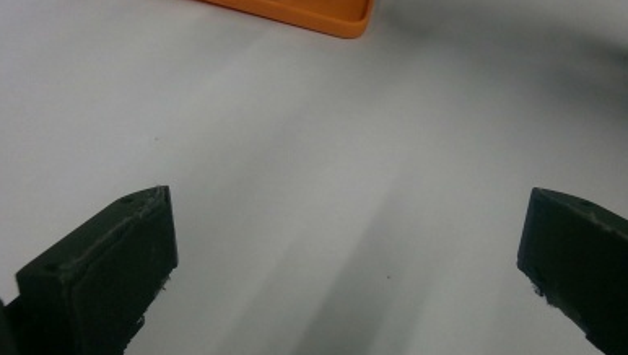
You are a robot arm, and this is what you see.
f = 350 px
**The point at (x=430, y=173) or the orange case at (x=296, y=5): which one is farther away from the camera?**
the orange case at (x=296, y=5)

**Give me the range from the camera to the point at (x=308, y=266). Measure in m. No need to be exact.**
about 0.15 m

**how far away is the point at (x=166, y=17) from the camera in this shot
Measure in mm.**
about 217 mm

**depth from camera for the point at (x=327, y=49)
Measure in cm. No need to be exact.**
about 22 cm

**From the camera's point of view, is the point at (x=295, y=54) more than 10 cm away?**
yes

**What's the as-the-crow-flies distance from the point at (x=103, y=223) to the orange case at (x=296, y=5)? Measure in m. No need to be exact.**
about 0.21 m

